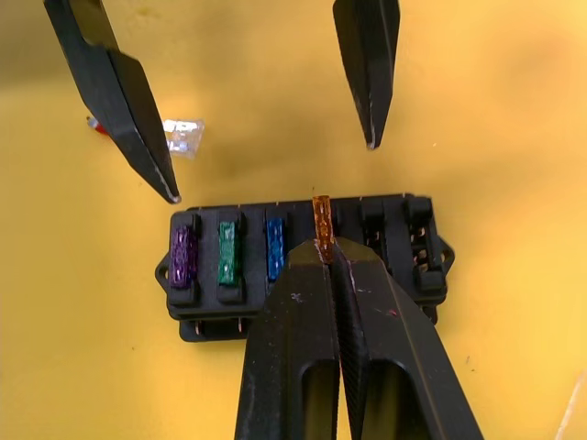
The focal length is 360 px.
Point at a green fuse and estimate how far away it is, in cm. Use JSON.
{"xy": [229, 265], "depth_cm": 12.5}
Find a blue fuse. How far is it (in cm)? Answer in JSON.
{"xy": [276, 225], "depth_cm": 12.9}
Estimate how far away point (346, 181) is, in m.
0.154
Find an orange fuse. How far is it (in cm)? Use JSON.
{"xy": [323, 215], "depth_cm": 10.9}
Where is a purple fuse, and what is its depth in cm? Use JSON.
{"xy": [184, 247], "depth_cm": 12.7}
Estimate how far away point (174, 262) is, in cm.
12.6
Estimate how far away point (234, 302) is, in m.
0.123
